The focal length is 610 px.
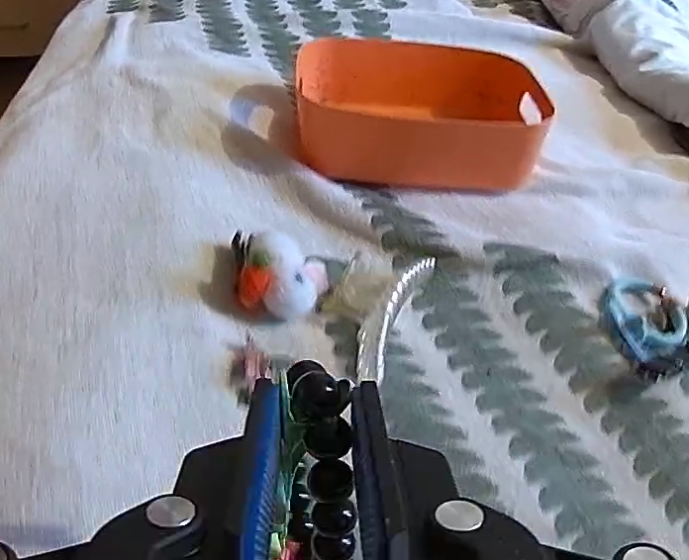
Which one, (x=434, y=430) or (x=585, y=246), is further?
(x=585, y=246)

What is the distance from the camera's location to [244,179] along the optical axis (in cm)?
42.8

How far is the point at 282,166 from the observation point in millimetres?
437

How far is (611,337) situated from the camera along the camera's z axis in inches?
14.21

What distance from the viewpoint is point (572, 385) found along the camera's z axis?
33.6 cm

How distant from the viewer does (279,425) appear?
0.366 feet

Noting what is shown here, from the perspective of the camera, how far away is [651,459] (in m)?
0.29

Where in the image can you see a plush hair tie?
(274, 276)

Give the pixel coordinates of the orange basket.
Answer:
[416, 110]

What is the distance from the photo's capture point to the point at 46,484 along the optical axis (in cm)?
23.4

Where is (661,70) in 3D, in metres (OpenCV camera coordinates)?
(0.382, -0.242, 0.629)

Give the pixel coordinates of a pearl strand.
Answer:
(386,313)

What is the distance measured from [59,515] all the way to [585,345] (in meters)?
0.30

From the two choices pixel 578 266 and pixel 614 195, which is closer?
pixel 578 266

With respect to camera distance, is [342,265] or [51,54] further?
[51,54]

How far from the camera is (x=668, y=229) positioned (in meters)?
0.47

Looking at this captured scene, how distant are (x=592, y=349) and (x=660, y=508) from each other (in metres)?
0.11

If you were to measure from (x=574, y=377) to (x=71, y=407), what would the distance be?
0.27 metres

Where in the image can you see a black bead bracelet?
[327, 483]

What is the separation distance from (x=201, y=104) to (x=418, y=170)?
0.616ft

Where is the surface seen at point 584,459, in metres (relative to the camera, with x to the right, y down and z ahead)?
(0.127, 0.095, 0.296)
